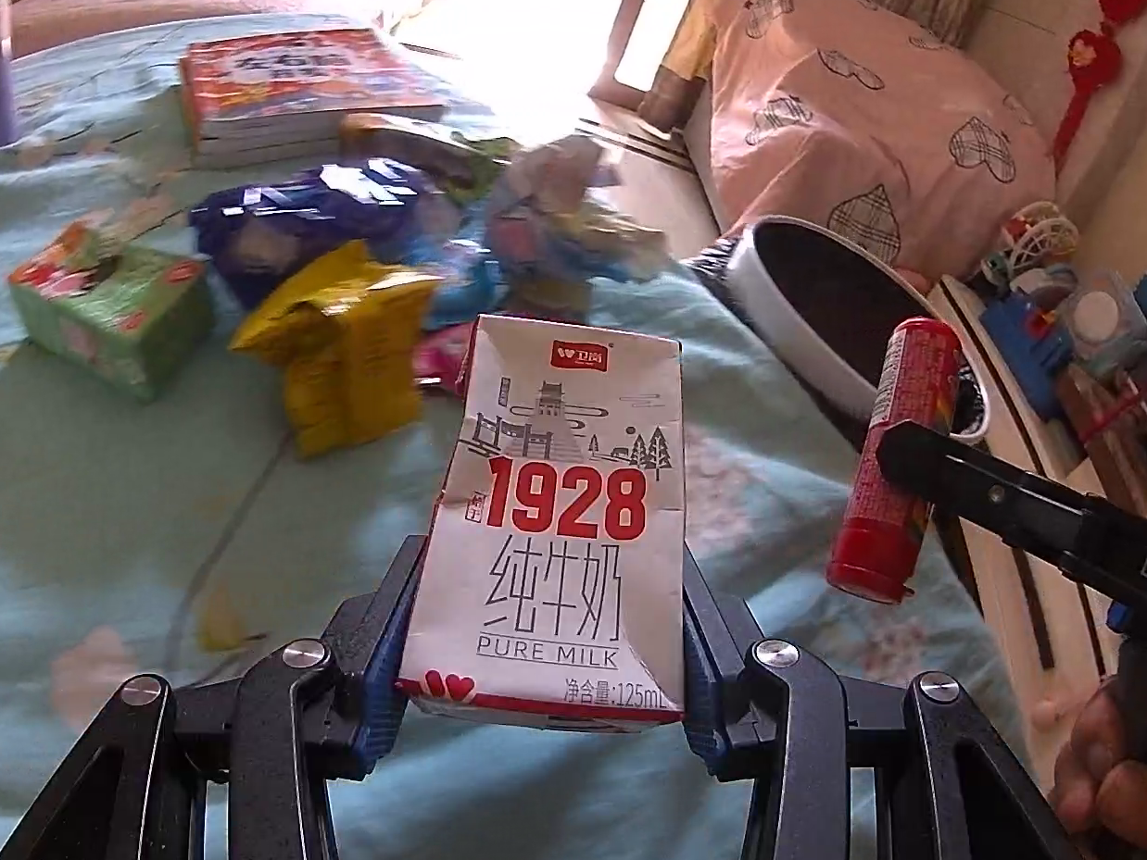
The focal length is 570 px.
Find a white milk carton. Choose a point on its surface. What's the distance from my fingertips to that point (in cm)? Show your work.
Where the fingertips would meet: at (536, 551), depth ~ 13.1 cm
White milk carton: at (547, 614), depth ~ 8.9 cm
Forward = object depth - fingertip depth = 8.9 - 13.1 = -4.2 cm
Right of the fingertips ~ 0.2 cm
Down from the fingertips ~ 0.0 cm
Total distance = sqrt(forward**2 + right**2 + down**2) = sqrt((-4.2)**2 + 0.2**2 + 0.0**2) = 4.2 cm
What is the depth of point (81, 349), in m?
0.164
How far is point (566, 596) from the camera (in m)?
0.091
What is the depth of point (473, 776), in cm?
12.6
